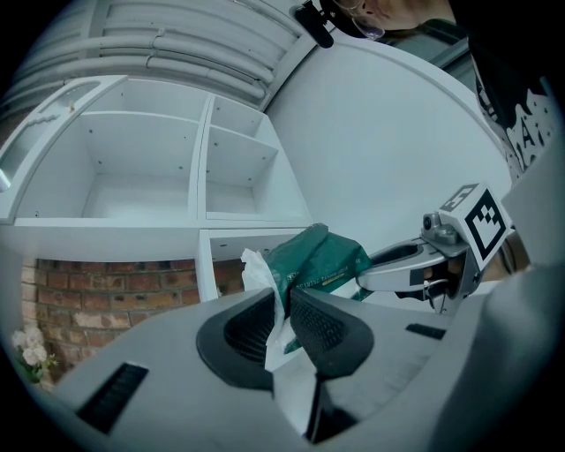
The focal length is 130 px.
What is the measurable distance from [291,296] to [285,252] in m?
0.041

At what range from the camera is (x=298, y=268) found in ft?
0.386

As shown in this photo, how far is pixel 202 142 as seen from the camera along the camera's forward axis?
265 mm

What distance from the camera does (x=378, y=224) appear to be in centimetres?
49.7

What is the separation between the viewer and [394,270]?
0.372 feet

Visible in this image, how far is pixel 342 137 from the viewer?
60.3cm

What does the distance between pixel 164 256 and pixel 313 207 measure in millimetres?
718

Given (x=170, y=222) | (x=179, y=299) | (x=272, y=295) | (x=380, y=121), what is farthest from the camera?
(x=380, y=121)

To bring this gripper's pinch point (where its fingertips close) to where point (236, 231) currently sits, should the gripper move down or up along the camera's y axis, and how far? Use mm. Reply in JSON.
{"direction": "up", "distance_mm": 40}

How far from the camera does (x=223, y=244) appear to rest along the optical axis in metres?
0.249

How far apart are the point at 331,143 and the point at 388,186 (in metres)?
0.394

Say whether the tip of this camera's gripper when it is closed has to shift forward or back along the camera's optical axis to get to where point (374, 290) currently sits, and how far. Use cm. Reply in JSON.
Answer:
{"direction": "forward", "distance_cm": 2.0}

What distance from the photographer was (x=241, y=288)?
475 mm

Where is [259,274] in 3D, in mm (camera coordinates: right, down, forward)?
(-22, 46, 116)

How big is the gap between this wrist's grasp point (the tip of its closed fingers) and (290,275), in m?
0.008

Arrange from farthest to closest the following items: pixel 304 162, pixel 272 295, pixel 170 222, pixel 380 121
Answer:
1. pixel 304 162
2. pixel 380 121
3. pixel 170 222
4. pixel 272 295

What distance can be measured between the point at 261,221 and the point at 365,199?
19.75 inches

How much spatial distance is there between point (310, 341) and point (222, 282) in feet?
1.489

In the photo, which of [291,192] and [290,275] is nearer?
[290,275]

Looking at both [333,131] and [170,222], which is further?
[333,131]

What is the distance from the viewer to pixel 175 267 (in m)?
0.364

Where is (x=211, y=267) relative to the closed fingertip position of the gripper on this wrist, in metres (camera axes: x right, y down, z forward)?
(-0.118, 0.013, 0.076)

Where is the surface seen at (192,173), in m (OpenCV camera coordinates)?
(-0.176, -0.099, 0.221)

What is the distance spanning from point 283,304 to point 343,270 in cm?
7.6

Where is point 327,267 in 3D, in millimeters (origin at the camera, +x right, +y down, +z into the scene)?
(46, 45, 131)

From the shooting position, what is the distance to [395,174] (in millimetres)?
431
